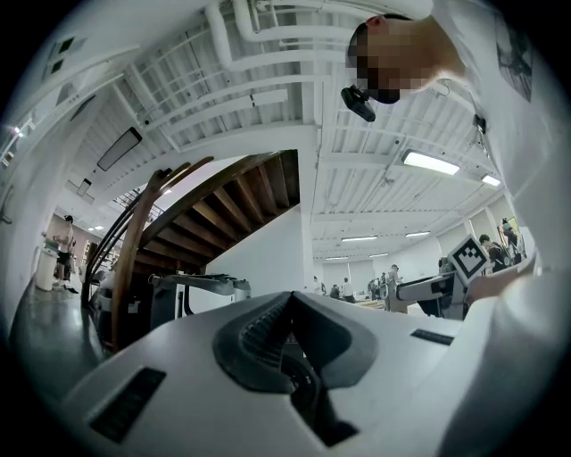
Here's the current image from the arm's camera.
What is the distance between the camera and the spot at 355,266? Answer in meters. 4.167 meters.
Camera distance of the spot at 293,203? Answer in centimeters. 246.8 centimeters.
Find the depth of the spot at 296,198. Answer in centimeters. 241.4 centimeters.
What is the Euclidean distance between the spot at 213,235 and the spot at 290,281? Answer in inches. 54.0 inches.
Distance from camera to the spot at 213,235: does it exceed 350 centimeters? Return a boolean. False
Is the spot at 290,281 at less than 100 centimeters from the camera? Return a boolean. False
